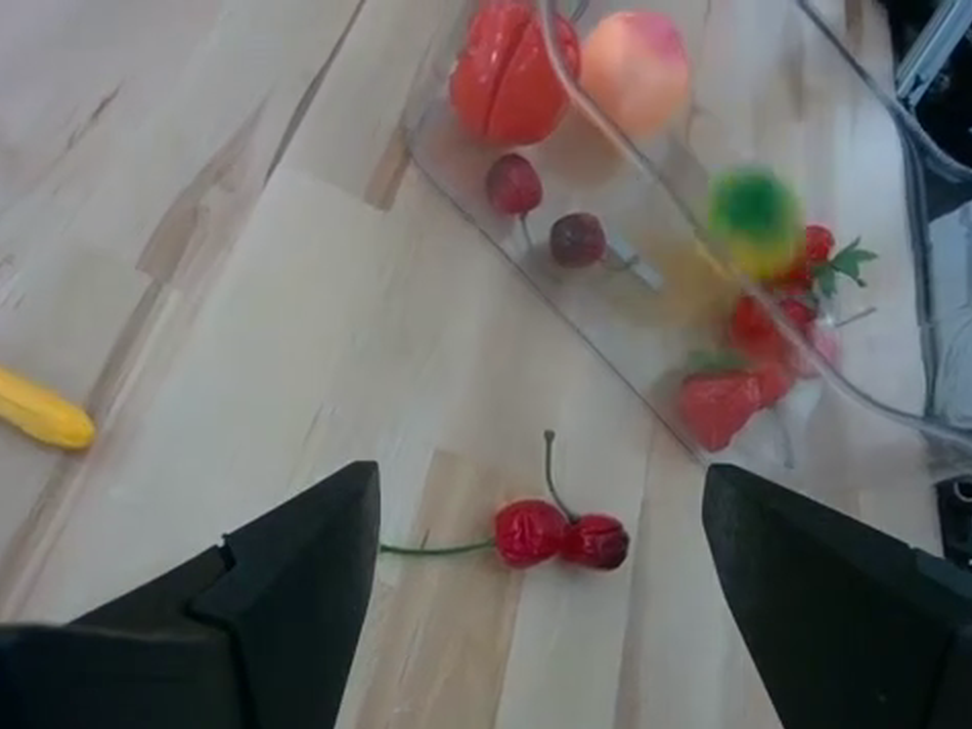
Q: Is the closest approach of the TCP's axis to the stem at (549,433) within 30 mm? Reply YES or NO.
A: NO.
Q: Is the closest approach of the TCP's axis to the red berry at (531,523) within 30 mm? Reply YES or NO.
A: NO.
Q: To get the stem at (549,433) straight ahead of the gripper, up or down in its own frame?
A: down
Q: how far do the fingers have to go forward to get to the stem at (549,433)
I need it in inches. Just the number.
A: 5.3
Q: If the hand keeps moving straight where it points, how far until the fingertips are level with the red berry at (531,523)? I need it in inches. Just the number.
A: 3.6
